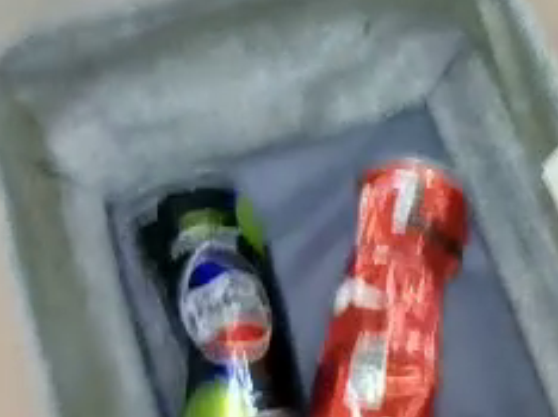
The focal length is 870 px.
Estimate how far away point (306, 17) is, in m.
0.381
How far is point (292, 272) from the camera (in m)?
0.398
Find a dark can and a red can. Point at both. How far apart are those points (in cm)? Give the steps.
Dark can: pixel (201, 234), depth ≈ 35.3 cm
Red can: pixel (377, 375), depth ≈ 33.5 cm
Difference in the image plane ≈ 9.1 cm
Depth difference = 35.3 - 33.5 = 1.8 cm
Total distance = sqrt(difference in the image plane^2 + depth difference^2) = sqrt(9.1^2 + 1.8^2) = 9.3 cm
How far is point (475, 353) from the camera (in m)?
0.382
